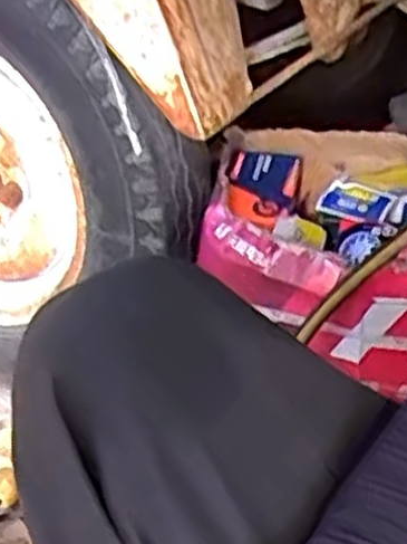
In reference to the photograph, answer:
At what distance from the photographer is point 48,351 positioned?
0.40 meters

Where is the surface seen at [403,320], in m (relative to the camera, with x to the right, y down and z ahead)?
(0.179, 0.044, 0.815)

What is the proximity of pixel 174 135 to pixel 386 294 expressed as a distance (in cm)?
25.1

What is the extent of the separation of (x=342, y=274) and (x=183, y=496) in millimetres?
459

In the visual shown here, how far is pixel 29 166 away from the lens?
947 mm

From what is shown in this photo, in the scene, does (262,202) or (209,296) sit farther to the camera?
(262,202)

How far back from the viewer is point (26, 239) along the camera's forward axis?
3.303ft

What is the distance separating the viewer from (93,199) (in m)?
0.89

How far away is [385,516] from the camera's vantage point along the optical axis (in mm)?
361

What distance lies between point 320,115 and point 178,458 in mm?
1238

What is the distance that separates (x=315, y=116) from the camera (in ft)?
5.08

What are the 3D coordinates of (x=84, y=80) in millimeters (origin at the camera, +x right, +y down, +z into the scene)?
(-110, -172, 837)

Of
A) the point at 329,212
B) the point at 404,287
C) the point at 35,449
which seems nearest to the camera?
the point at 35,449

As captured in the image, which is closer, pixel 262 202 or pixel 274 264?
pixel 274 264

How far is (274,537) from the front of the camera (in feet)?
1.27

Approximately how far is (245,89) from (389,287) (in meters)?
0.23

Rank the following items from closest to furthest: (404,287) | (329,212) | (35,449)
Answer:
(35,449)
(404,287)
(329,212)

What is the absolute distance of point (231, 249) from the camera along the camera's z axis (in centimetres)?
85.9

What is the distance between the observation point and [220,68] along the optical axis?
0.83 meters

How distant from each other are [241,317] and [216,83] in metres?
0.42

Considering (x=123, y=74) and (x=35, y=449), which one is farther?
(x=123, y=74)

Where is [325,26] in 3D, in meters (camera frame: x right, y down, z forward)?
(0.110, -0.222, 0.869)

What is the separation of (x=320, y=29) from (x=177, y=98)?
0.572 ft
